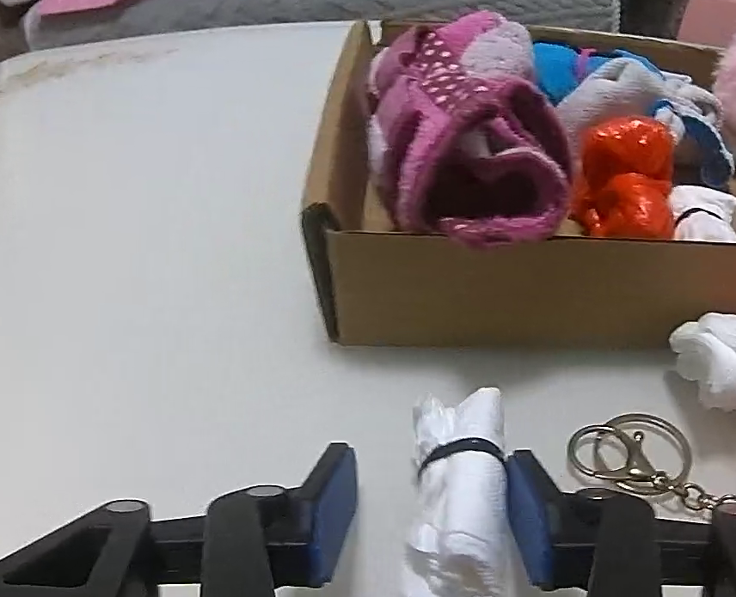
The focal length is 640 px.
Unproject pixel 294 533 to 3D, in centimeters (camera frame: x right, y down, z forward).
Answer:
(-1.2, 3.7, 9.8)

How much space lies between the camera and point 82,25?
1.087m

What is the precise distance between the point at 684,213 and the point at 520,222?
0.099 metres

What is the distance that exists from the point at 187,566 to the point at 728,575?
83 millimetres

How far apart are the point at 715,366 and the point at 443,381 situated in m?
0.084

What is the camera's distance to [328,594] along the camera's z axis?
14.7 cm

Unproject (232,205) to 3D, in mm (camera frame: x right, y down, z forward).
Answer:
(-63, -43, 295)

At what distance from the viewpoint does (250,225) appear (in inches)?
11.03

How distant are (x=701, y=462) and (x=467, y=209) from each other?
0.340 ft

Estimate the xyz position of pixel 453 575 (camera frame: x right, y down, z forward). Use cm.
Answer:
(1.8, 6.0, 13.1)

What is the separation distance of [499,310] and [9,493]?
0.166 meters

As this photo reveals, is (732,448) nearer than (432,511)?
No

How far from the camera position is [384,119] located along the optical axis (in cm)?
20.7

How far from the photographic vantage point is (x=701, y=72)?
1.153 ft

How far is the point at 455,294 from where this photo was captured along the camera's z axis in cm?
19.8

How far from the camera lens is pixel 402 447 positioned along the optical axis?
0.601 ft

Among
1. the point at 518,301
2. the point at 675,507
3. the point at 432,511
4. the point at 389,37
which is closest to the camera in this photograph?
the point at 432,511

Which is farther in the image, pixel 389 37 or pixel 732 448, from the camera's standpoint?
pixel 389 37

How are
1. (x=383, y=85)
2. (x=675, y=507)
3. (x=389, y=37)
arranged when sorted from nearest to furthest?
(x=675, y=507) < (x=383, y=85) < (x=389, y=37)

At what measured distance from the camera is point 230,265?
256 mm

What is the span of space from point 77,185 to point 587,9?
1027 mm

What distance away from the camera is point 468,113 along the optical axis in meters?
0.182

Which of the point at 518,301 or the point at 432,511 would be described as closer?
the point at 432,511
